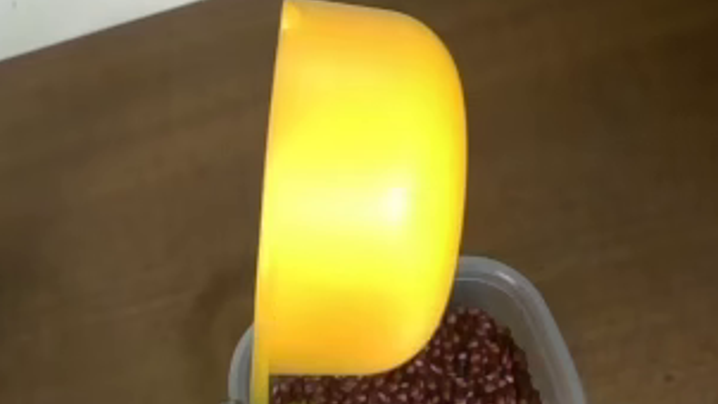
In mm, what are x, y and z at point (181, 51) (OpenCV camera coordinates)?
(-136, -115, 573)

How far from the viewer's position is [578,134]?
20.00 inches

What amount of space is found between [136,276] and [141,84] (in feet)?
0.51

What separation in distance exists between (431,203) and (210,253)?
40.9 centimetres

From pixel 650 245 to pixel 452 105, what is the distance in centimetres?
39.7

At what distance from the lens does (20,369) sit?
0.47 meters

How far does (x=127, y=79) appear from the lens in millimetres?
566

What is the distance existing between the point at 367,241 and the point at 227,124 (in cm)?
45.4

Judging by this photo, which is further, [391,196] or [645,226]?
[645,226]

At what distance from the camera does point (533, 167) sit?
19.69 inches

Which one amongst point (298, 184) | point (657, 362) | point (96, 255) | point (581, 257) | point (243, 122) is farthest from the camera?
point (243, 122)

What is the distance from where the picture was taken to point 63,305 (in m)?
0.49

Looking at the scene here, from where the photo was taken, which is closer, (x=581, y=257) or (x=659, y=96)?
(x=581, y=257)

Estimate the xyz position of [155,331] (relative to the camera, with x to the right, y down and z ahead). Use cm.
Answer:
(-12.8, 8.1, 47.5)

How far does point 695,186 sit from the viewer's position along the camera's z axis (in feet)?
1.59

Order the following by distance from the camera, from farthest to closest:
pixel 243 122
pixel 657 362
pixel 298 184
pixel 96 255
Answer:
pixel 243 122
pixel 96 255
pixel 657 362
pixel 298 184

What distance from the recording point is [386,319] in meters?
0.10

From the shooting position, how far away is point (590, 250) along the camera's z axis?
18.61 inches

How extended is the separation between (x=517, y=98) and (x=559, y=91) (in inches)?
1.10

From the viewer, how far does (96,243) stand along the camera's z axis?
50.7cm

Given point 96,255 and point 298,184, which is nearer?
point 298,184

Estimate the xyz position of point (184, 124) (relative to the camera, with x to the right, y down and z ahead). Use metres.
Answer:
(-0.126, -0.056, 0.543)

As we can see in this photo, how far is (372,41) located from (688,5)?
0.50 metres
